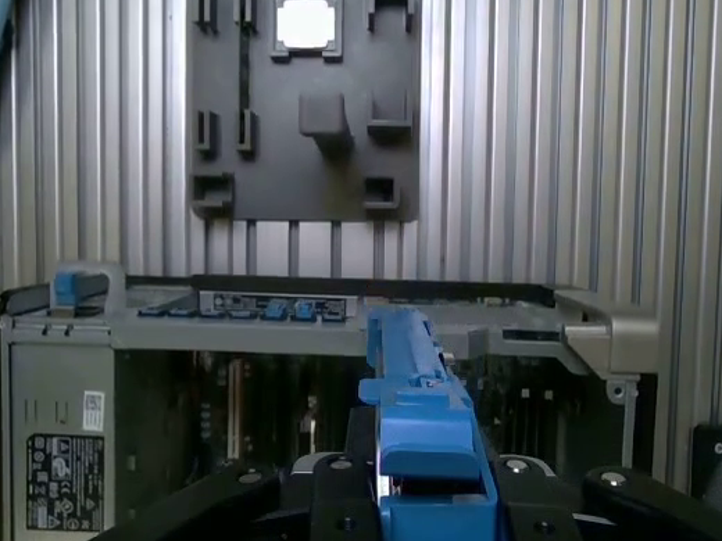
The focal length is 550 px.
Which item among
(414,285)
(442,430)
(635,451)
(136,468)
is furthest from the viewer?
(414,285)

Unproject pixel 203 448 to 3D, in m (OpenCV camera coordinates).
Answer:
(-0.142, 0.161, 0.499)

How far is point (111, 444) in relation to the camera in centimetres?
35.3

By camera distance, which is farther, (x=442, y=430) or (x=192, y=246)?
(x=192, y=246)

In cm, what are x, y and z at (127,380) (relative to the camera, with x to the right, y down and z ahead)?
(-15.6, 7.4, 36.9)

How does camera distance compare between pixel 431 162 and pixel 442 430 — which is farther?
pixel 431 162

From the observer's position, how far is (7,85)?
1.628ft

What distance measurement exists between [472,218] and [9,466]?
400mm

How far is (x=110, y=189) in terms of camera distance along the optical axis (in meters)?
0.500

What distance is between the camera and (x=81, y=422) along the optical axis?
0.351 metres

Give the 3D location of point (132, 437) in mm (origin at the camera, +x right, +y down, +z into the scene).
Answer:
(-158, 116, 381)

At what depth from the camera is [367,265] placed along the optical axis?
0.506 m

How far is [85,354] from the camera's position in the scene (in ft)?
1.134

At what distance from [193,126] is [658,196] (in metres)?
0.424

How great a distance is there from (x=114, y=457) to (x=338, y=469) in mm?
298

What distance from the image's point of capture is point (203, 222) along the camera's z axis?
0.503 m

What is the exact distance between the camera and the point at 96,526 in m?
0.356

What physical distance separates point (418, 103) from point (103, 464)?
0.377 metres

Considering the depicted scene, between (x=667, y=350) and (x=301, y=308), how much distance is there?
1.170 feet

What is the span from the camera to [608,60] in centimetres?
49.6

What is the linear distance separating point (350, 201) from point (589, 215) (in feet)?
0.721

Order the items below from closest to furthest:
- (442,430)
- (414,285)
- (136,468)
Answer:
1. (442,430)
2. (136,468)
3. (414,285)
